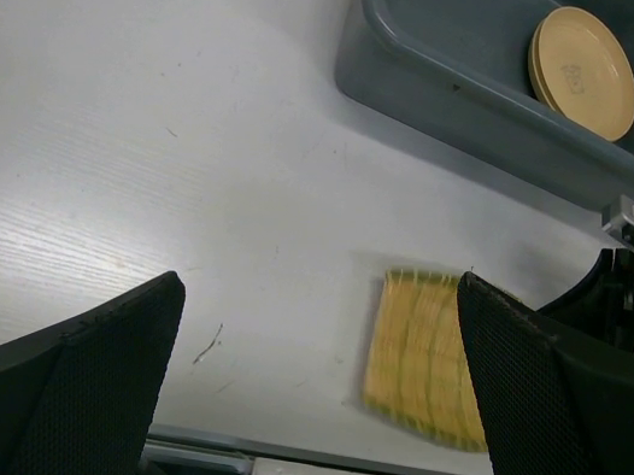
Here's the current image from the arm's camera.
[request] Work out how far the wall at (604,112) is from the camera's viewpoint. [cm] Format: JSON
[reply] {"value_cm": null}
